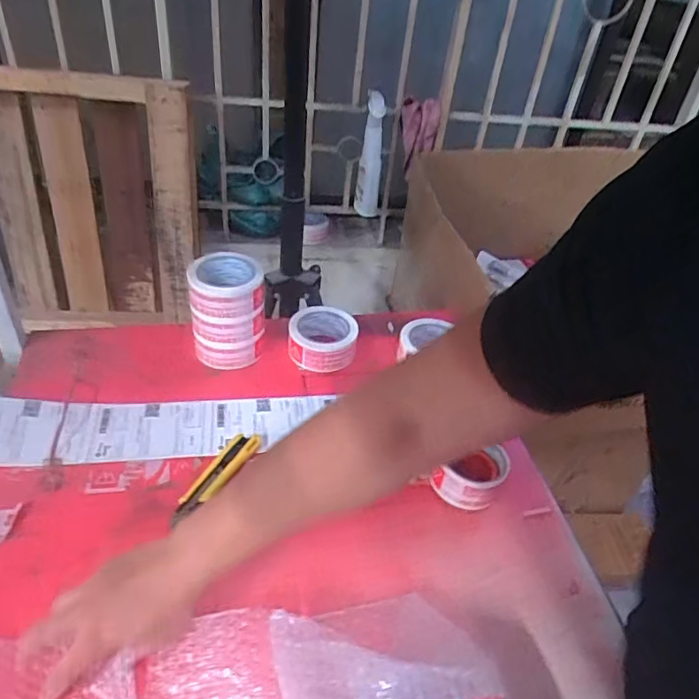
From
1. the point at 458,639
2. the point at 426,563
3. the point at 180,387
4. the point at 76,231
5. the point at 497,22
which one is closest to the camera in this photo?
the point at 458,639

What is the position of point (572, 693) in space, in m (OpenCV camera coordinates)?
(0.218, 0.337, 0.554)

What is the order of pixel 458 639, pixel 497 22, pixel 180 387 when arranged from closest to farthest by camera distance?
pixel 458 639 → pixel 180 387 → pixel 497 22

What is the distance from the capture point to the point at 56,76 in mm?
1112

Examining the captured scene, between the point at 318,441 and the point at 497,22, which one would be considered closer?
the point at 318,441

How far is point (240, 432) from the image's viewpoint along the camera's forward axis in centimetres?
77.0

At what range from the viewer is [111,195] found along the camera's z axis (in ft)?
4.21

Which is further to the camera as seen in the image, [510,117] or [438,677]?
[510,117]

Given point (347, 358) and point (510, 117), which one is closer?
point (347, 358)

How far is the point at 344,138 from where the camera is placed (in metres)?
1.38

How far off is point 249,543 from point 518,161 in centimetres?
121.1

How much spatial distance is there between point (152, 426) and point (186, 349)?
0.16 metres

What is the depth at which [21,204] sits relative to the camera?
117.8cm

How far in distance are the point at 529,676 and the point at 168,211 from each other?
1034mm

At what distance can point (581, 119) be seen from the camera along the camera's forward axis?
1421mm

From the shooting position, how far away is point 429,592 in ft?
2.02

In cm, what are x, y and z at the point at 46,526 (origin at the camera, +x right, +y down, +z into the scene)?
(-33.8, 19.7, 63.1)

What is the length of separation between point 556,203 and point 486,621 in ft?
3.73

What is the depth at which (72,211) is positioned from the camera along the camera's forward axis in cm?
121.4

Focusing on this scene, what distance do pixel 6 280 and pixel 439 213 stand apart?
996mm

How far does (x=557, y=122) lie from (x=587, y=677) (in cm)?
125.2

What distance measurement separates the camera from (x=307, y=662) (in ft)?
1.50

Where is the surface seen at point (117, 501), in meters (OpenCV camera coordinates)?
(-0.276, 0.180, 0.670)
